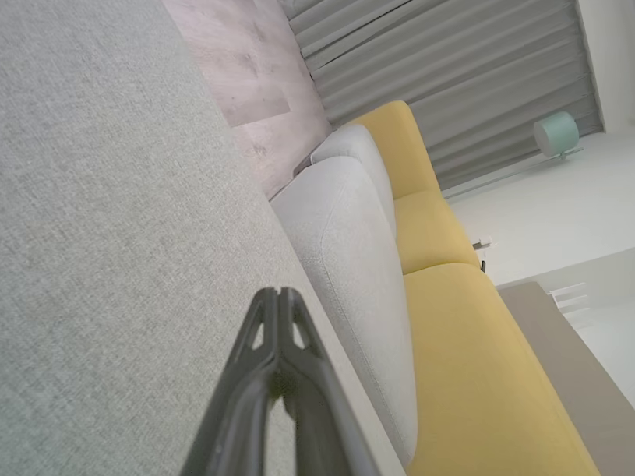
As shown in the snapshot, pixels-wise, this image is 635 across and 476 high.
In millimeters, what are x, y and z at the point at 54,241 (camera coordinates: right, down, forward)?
(-104, 1, 140)

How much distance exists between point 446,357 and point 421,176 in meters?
1.920

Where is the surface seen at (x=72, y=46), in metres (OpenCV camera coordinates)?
(-0.130, -0.103, 0.195)

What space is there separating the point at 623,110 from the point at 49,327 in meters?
4.231

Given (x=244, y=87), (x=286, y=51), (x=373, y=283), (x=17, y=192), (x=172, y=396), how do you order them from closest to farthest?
1. (x=17, y=192)
2. (x=172, y=396)
3. (x=373, y=283)
4. (x=244, y=87)
5. (x=286, y=51)

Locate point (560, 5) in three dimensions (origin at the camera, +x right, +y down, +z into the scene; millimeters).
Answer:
(1861, -1783, 3194)

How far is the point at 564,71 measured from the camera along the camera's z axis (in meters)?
3.348

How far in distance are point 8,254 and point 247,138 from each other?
4.664 feet

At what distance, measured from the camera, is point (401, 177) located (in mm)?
2894

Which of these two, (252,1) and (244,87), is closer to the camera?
(244,87)

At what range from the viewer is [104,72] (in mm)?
211

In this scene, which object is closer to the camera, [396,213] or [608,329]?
[608,329]

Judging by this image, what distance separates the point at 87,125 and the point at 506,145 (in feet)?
12.789

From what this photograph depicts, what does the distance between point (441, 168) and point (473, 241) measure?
134.7 cm

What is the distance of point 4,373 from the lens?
0.349 feet

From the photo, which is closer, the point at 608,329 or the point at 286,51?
the point at 608,329

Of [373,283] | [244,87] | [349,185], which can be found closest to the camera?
[373,283]

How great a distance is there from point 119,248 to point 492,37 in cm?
381.8

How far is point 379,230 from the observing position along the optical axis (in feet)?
4.044

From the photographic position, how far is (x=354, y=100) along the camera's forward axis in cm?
355.8

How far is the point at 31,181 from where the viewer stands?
0.140 m

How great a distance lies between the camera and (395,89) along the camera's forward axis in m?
3.500

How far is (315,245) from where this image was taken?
686 mm
